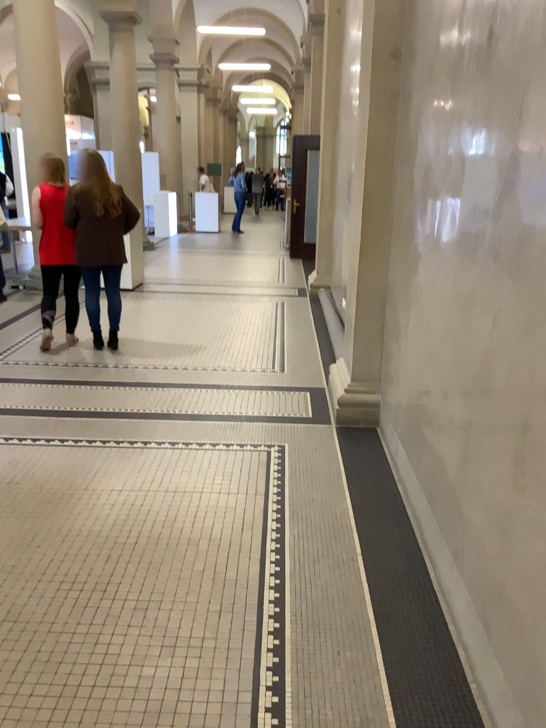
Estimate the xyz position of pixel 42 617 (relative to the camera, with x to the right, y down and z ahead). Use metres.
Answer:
(-0.81, 0.89, 2.12)

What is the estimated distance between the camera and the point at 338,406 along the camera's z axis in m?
4.08

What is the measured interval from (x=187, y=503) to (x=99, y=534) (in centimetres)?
44

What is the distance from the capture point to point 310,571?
2.41 m

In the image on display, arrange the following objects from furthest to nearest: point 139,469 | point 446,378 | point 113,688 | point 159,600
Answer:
point 139,469, point 446,378, point 159,600, point 113,688

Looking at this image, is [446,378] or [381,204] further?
[381,204]

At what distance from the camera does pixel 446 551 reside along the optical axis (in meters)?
2.25

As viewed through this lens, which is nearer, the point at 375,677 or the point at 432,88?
the point at 375,677

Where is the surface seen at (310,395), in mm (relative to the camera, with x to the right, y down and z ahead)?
(251, 234, 4250)

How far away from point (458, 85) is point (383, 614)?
6.54ft

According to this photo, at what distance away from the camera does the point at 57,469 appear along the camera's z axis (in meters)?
3.17

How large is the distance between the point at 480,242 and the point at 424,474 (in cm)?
110

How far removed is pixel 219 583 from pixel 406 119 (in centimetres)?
239

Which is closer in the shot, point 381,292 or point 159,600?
point 159,600

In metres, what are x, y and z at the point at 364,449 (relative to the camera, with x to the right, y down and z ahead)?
(0.52, 0.51, 3.53)

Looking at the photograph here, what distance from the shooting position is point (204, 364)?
4.87 metres

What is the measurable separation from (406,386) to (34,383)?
274cm

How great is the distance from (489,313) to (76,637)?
5.63 feet

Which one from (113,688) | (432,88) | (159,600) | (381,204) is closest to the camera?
(113,688)

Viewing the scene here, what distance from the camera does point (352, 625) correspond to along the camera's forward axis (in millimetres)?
2129

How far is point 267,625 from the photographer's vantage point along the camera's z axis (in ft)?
6.94

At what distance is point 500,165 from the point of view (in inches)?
72.8

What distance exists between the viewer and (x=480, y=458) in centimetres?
193
